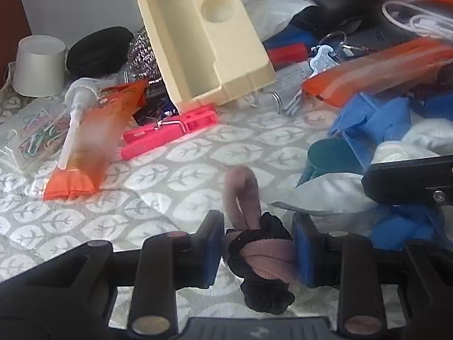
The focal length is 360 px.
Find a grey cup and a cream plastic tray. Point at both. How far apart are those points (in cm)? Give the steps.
Grey cup: pixel (39, 63), depth ≈ 25.3 cm
Cream plastic tray: pixel (199, 35), depth ≈ 20.8 cm
Offset in the image plane ≈ 14.6 cm
Depth offset = 25.3 − 20.8 = 4.5 cm
Total distance = √(offset in the image plane² + depth offset²) = √(14.6² + 4.5²) = 15.3 cm
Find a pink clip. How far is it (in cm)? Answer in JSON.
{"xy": [170, 131], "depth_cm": 21.0}
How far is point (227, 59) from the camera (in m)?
0.20
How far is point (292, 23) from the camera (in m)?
0.24
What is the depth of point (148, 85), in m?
0.24
